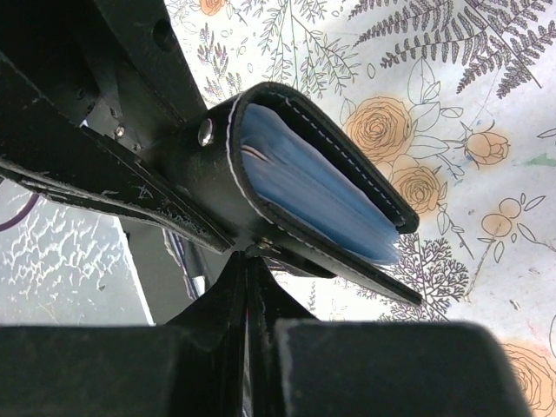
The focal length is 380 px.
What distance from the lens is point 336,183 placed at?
100 millimetres

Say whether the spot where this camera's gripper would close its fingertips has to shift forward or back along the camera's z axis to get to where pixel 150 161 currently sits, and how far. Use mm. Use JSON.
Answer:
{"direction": "back", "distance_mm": 24}

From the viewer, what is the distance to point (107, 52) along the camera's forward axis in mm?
99

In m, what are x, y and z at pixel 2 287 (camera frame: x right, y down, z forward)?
(-0.378, 0.108, 0.482)

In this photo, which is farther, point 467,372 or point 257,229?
point 257,229

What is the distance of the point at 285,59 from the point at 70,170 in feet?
0.640

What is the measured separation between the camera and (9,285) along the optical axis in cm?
47.2

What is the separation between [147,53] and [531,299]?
0.197 metres

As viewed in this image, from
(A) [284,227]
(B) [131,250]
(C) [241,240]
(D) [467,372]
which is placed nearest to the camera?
(D) [467,372]

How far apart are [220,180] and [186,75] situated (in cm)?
4.5

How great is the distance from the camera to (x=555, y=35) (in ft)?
0.598

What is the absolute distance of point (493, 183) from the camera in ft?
0.637

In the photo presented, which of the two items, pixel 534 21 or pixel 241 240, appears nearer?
pixel 241 240

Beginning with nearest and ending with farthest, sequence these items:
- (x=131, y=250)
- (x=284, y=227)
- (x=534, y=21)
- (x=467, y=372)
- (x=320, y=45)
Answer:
1. (x=467, y=372)
2. (x=284, y=227)
3. (x=534, y=21)
4. (x=320, y=45)
5. (x=131, y=250)

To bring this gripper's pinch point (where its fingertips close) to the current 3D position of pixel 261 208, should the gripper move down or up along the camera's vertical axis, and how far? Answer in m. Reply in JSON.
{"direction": "up", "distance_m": 0.020}

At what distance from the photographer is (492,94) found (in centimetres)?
19.5

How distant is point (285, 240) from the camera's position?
97 millimetres

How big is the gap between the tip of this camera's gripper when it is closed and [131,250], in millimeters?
223

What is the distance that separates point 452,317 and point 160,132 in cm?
17.4

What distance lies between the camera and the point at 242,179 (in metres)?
0.081

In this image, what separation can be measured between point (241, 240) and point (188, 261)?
0.568 feet

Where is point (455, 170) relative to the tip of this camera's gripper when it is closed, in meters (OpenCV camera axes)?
(0.104, -0.040, 0.054)

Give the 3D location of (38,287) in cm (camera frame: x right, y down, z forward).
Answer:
(-29.0, 9.6, 43.0)

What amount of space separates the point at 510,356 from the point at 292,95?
0.588 ft

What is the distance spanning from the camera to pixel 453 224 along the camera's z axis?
0.667 ft

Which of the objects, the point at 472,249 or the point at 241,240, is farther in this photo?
the point at 472,249

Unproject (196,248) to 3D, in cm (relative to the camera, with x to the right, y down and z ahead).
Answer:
(-6.5, 3.2, 29.7)
